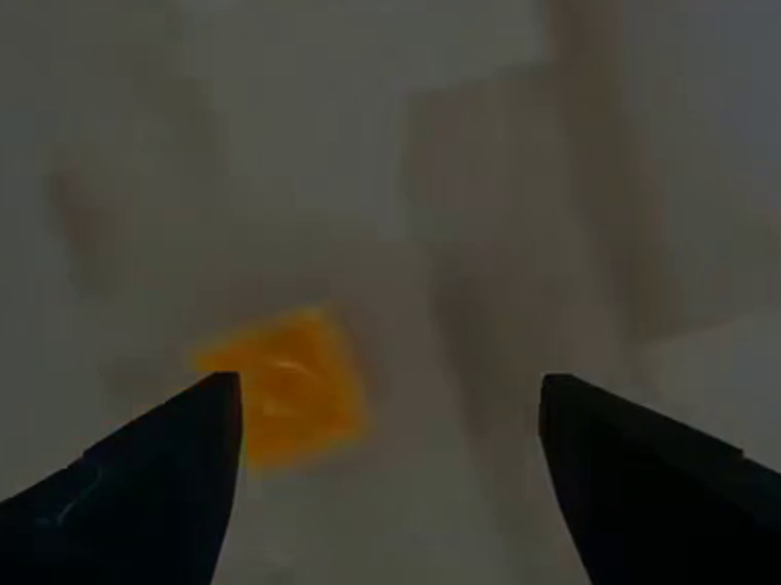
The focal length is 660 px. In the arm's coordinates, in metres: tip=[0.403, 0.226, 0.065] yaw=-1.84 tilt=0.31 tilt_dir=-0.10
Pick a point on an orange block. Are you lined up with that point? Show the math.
Orange block: at (278, 388)
Spot straight below the gripper: (389, 340)
Offset right in the picture: about -0.027 m
Offset up in the picture: about -0.008 m
Picture right, in the arm's axes = (cos(yaw), sin(yaw)) = (cos(-1.84), sin(-1.84)) = (-0.266, -0.964)
Picture up, in the arm's axes = (-sin(yaw), cos(yaw)) = (0.964, -0.266)
Move = offset right * picture right + offset up * picture up = -0.027 * (-0.266, -0.964) + (-0.008) * (0.964, -0.266) = (-0.001, 0.028) m
Target = tip + move = (0.403, 0.226) + (-0.001, 0.028) = (0.402, 0.254) m
Distance to move = sqrt((-0.001)^2 + 0.028^2) = 0.028 m
Lined up (within 0.02 m)? 0.028 >= 0.02, so no
